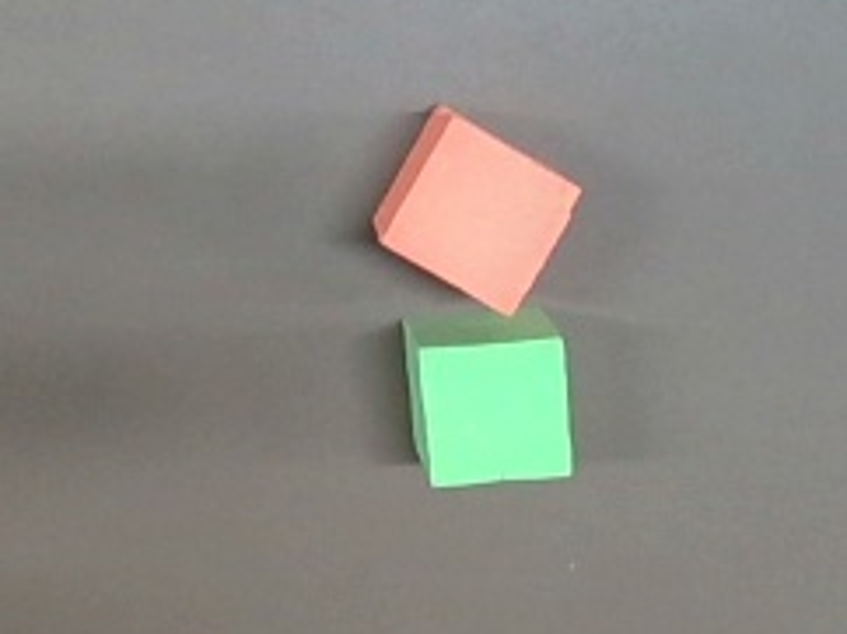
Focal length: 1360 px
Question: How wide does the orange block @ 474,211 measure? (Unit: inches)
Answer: 2.7 in

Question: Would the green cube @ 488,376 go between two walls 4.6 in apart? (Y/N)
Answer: Y

